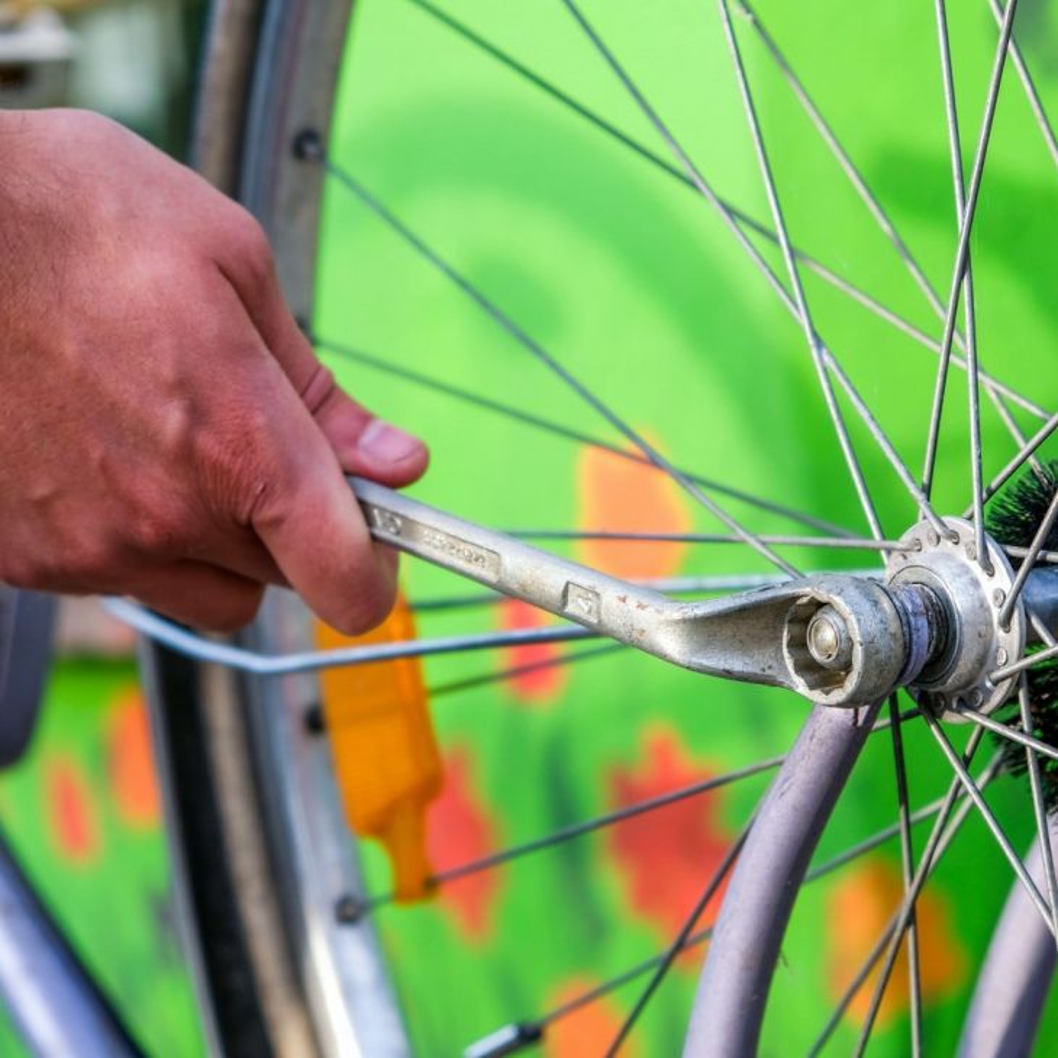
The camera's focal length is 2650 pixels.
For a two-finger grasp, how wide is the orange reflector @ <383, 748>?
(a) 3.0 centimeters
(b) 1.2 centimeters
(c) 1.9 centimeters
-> a
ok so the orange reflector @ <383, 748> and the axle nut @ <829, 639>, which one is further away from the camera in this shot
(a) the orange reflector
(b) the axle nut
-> a
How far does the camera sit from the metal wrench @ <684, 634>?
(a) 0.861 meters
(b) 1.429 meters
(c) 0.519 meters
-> c
